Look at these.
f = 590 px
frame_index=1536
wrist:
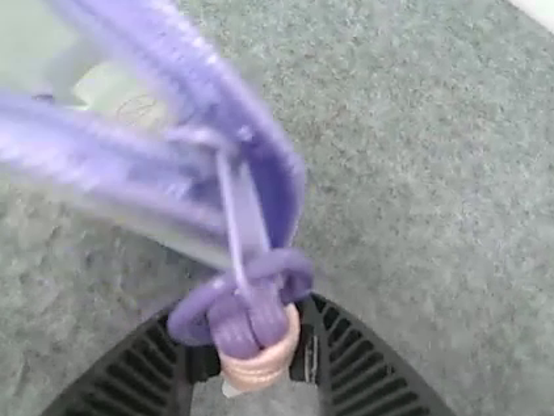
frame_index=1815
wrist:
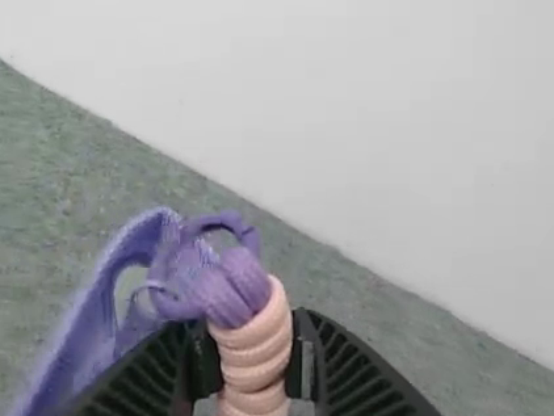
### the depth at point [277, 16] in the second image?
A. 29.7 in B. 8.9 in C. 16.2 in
C. 16.2 in

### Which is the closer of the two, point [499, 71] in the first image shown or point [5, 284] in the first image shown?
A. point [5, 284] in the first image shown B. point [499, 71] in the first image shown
A. point [5, 284] in the first image shown

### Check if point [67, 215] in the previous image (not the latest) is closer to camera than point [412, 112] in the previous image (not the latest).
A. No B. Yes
B. Yes

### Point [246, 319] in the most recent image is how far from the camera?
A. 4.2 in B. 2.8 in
A. 4.2 in

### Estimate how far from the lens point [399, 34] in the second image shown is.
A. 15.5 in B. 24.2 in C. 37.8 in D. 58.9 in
A. 15.5 in

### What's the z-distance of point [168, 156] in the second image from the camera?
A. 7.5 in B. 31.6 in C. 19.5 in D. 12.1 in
C. 19.5 in

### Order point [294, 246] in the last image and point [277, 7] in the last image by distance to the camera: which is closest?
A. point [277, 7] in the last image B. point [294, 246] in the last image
A. point [277, 7] in the last image

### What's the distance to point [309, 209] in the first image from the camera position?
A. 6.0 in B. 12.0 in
B. 12.0 in

